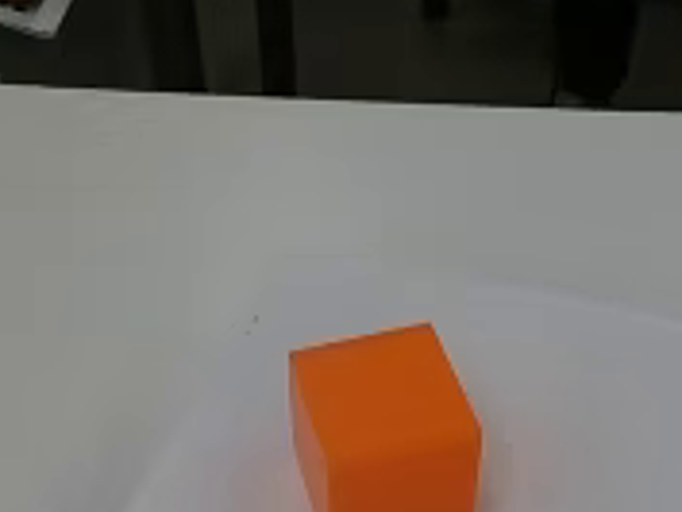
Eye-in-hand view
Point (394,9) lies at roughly 2464 mm from the camera.
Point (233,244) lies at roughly 657 mm from the camera.
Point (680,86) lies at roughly 2244 mm from the camera.
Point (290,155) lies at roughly 716 mm from the camera.
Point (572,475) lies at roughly 411 mm from the camera.
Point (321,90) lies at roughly 2253 mm from the camera.
